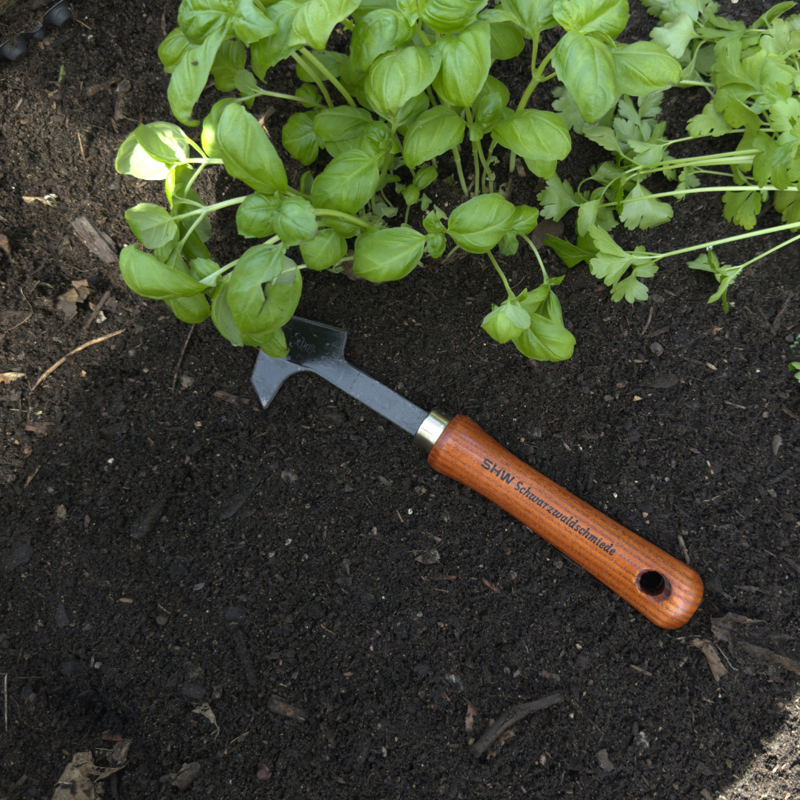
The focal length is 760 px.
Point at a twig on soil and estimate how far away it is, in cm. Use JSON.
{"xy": [511, 721], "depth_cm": 40.2}
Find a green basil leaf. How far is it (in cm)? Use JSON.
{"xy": [193, 74], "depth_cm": 31.1}
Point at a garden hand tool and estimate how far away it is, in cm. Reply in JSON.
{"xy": [498, 480], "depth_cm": 39.4}
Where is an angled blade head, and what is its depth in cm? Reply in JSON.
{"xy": [331, 368], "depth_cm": 41.1}
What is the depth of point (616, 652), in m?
0.408
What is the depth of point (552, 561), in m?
0.415
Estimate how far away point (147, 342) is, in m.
0.431
